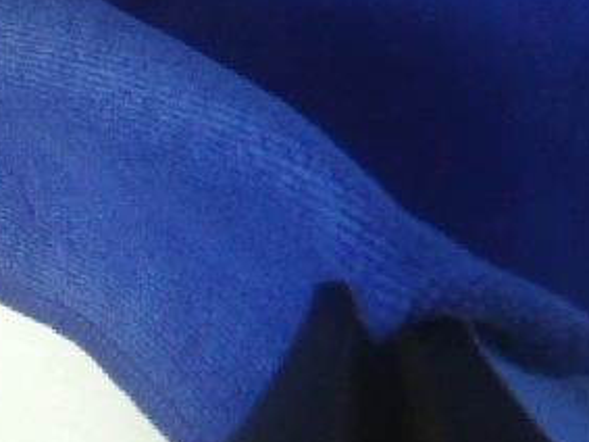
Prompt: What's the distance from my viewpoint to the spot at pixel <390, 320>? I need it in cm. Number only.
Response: 10.7

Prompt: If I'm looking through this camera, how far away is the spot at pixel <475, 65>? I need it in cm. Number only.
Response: 22.2

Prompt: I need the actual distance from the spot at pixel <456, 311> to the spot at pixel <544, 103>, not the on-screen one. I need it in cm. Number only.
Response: 11.6

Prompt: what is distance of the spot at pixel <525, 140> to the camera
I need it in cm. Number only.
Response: 21.7

